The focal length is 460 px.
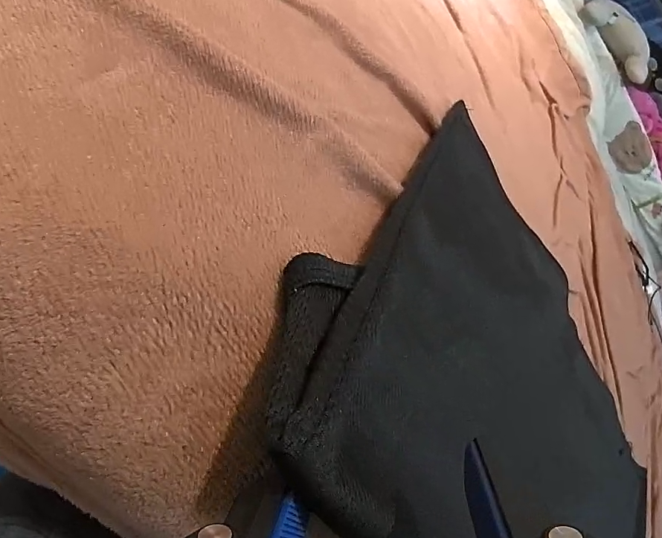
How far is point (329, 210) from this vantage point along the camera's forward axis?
16.2 cm

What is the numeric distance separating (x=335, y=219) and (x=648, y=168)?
1831mm

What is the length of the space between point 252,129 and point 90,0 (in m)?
0.073

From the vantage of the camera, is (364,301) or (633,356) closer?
(364,301)

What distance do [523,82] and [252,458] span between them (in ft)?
2.060

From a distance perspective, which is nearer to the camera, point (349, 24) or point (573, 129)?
point (349, 24)

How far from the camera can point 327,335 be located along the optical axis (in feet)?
0.436

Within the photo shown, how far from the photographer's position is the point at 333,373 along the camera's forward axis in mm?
125

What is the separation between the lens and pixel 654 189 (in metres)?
1.486

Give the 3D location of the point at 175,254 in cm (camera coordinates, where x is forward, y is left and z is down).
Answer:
(11.2, 3.9, -0.4)

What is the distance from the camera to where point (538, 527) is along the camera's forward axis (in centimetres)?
7.0

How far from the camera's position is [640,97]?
5.107 feet

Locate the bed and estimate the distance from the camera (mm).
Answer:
(88,149), 101 mm

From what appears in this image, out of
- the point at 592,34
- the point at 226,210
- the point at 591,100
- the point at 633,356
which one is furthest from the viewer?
the point at 592,34

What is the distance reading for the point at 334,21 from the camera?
21.8cm

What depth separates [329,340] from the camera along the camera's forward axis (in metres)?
0.131

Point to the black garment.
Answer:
(460,335)

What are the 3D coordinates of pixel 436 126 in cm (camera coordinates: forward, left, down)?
(26.9, -6.3, -9.0)

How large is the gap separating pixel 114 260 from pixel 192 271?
0.069 feet
